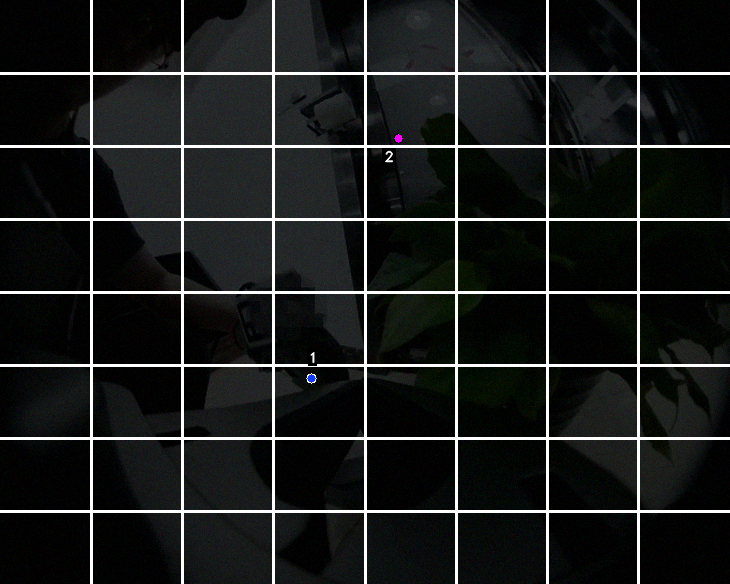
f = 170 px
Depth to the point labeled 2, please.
538 mm from the camera.
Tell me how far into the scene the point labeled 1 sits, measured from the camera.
That's 200 mm.
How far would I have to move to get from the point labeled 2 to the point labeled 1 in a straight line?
Roughly 806 mm.
